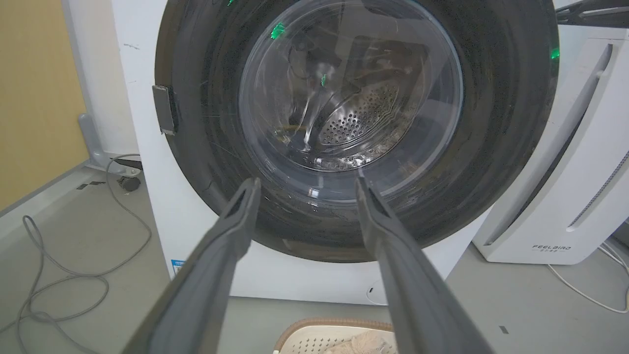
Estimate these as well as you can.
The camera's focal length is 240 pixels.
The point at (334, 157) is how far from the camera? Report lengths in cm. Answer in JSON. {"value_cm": 42.4}
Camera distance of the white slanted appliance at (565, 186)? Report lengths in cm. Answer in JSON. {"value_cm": 58.7}
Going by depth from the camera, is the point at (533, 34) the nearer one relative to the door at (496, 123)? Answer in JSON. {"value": true}
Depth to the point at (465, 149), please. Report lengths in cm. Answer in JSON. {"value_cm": 33.2}
